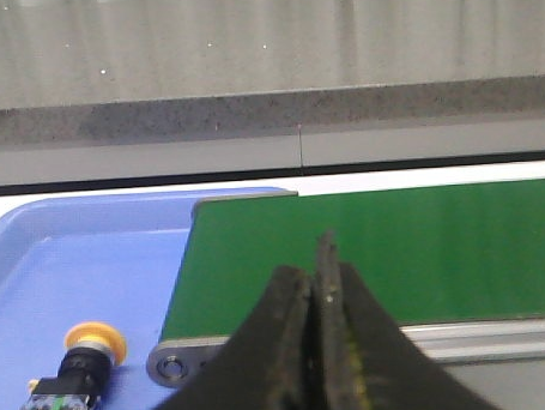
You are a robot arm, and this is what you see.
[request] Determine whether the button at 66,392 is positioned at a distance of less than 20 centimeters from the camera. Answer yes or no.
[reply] no
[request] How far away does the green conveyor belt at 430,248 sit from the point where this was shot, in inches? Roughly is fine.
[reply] That's 15 inches.
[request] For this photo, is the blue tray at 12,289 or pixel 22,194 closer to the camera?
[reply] the blue tray at 12,289
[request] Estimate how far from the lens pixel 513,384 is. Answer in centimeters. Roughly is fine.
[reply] The depth is 36 centimeters.
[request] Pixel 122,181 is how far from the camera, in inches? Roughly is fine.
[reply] It's roughly 25 inches from the lens.
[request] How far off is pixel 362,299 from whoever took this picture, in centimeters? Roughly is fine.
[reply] That's 10 centimeters.
